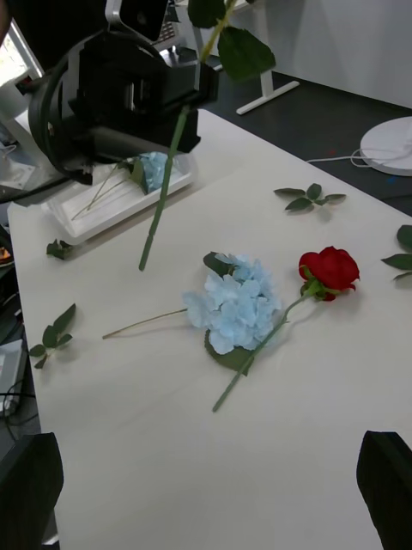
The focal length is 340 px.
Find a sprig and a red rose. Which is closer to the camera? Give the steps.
Sprig: pixel (313, 193), depth ~ 70.9 cm
Red rose: pixel (332, 268), depth ~ 50.6 cm
Compare the depths: 50.6 < 70.9
Answer: red rose
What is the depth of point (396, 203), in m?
1.640
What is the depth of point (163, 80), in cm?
25.0
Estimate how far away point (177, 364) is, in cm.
53.4
